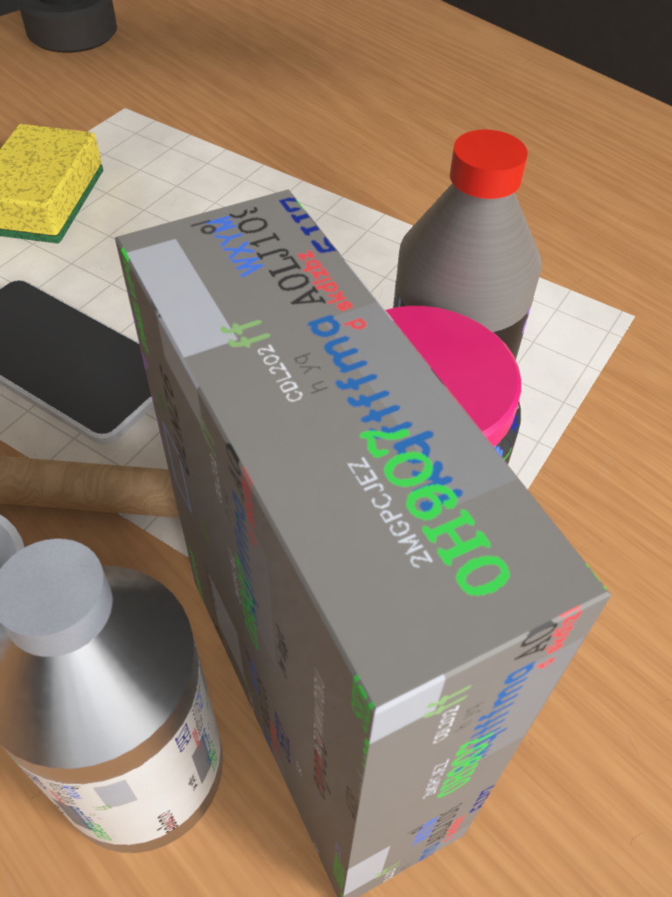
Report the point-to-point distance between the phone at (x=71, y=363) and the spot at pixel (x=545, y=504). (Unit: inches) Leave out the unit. 11.3
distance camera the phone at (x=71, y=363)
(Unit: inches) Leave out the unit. 18.9
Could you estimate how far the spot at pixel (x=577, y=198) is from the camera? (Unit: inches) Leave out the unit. 24.1
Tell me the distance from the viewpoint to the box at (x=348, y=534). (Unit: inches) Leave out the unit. 6.9
